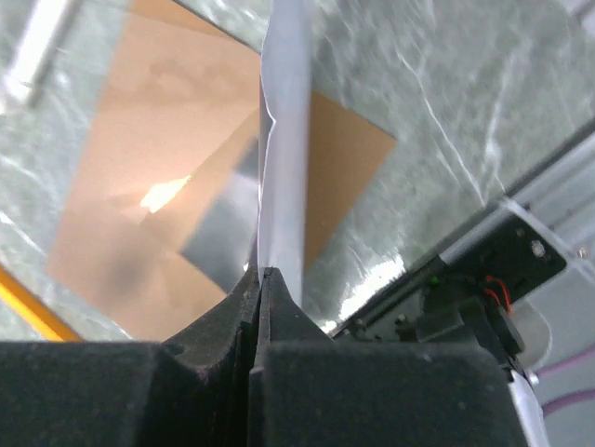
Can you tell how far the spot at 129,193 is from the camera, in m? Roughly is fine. 0.48
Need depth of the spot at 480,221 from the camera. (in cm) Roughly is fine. 39
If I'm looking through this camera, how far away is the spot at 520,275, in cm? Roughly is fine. 39
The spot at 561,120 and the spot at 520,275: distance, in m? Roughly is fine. 0.14
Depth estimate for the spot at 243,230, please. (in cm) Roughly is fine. 46
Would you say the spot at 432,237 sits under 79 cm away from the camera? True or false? true
